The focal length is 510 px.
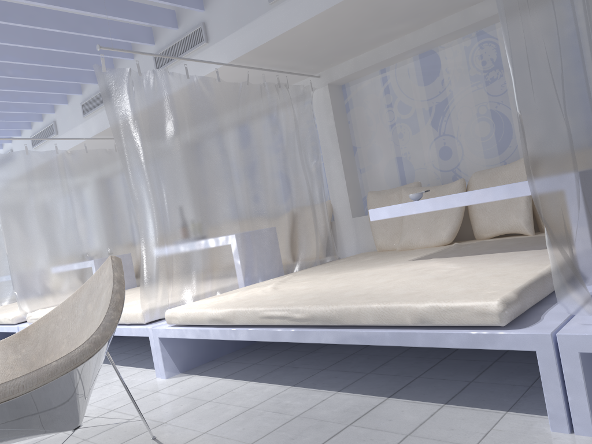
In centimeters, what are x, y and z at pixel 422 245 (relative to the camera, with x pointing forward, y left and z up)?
(369, -91, -17)

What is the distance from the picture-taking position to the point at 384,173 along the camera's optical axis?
440cm

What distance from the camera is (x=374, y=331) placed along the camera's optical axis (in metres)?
1.93

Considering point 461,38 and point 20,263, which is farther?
point 20,263

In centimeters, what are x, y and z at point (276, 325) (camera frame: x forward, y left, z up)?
(237, 9, -48)

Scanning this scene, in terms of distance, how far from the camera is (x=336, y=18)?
330 centimetres

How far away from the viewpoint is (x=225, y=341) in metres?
3.29

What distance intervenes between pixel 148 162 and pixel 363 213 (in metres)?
2.12

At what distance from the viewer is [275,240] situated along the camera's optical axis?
3822 millimetres

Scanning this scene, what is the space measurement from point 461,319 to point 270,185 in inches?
92.0

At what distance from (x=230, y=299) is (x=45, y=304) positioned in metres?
2.72

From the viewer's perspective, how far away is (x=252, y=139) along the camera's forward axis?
12.5ft

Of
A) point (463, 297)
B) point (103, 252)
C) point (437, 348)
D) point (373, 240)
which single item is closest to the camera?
point (463, 297)

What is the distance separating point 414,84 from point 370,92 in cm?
42

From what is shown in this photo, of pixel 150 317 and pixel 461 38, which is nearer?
pixel 150 317

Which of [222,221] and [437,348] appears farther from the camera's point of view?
[222,221]

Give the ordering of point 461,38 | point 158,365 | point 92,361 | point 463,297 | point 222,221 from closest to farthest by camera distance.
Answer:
1. point 92,361
2. point 463,297
3. point 158,365
4. point 222,221
5. point 461,38

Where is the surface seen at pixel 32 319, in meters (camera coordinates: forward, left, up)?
(4.32, 2.23, -0.83)

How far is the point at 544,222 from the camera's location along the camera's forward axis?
5.01 feet

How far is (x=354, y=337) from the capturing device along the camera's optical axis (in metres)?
1.99

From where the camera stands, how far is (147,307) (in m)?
3.04

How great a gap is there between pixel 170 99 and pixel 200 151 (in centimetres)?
39

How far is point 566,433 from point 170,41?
387 cm
